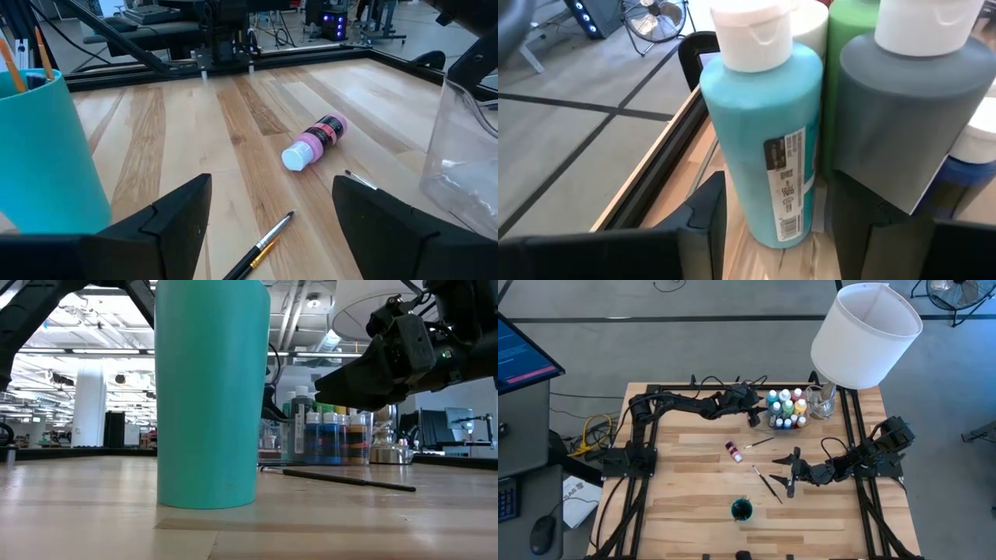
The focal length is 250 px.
Which of the teal bottle near [762, 132] or pixel [529, 128] is the shorter distance from the camera? Tell me briefly. -> Should be the teal bottle near [762, 132].
What's the distance from my viewpoint to the dark grey bottle near [918, 116]? No need to be exact. Tell me briefly. -> The dark grey bottle near [918, 116] sits about 0.07m away.
What depth does the camera see pixel [916, 164] at? No need to be exact. Tell me briefly. -> Roughly 0.09m from the viewpoint.
Roughly how far is the teal bottle near [762, 132] from the dark grey bottle near [918, 116] in the actual scene? No need to be exact. Tell me briefly. -> Just about 0.05m.
How far does the camera sit from pixel [806, 94]? No need to be exact. Tell me briefly. -> Estimated at 0.08m.
